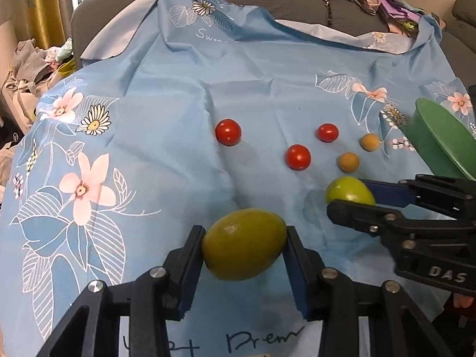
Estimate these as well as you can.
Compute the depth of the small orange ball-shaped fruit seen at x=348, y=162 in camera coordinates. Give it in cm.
about 23.8 cm
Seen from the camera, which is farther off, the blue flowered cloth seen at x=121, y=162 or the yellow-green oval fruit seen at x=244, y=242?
the blue flowered cloth
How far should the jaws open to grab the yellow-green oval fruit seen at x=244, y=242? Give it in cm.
about 4.5 cm
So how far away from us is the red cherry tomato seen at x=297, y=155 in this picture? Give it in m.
about 0.231 m
